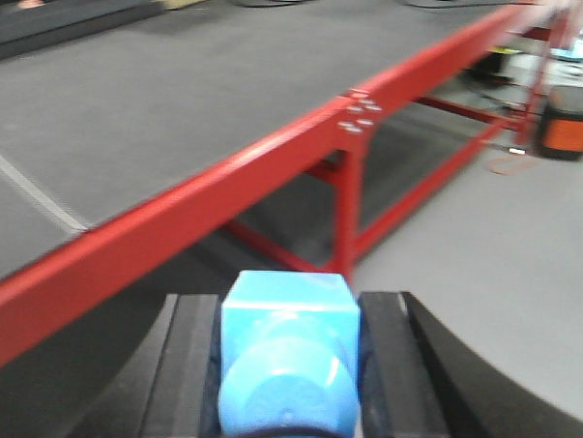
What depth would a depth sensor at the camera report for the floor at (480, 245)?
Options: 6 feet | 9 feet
6 feet
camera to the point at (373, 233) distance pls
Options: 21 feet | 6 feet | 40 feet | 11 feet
6 feet
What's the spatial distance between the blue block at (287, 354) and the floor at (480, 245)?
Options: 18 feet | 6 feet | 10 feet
6 feet
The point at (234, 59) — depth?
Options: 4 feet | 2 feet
4 feet
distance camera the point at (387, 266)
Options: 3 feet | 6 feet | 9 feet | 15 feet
6 feet
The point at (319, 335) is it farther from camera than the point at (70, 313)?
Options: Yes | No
No
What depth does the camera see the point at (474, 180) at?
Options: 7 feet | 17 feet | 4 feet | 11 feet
7 feet
